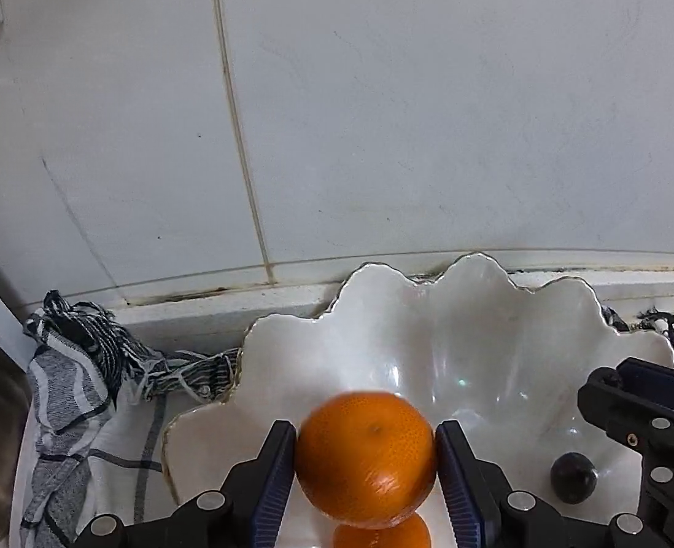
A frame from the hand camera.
So how far is pixel x=498, y=419 from pixel x=367, y=19 in cm? Roughly is fine. Reply in plain English. Answer: The 3D distance between pixel x=498, y=419 and pixel x=367, y=19 comes to 21 centimeters.
What's the camera depth reading for pixel x=102, y=90 in cm? Roughly is fine. Reply in plain English. Answer: The distance between the lens and pixel x=102, y=90 is 13 centimeters.
Pick the nearer of pixel x=367, y=19 and pixel x=499, y=295. Reply in plain English. Answer: Pixel x=367, y=19 and pixel x=499, y=295 differ in depth, and the closer of them is pixel x=367, y=19.
Pixel x=153, y=282 vs pixel x=498, y=419: is the first one farther from the camera? (yes/no) Answer: yes
So which is further, pixel x=133, y=109 or pixel x=631, y=186? Reply in plain English. Answer: Looking at pixel x=133, y=109 and pixel x=631, y=186, the one further back is pixel x=631, y=186.
Could you work out the distance between pixel x=631, y=186 and pixel x=102, y=90 in cm? Roughly is fine. Reply in plain English. Answer: Taking depth into account, pixel x=631, y=186 and pixel x=102, y=90 are 29 centimeters apart.
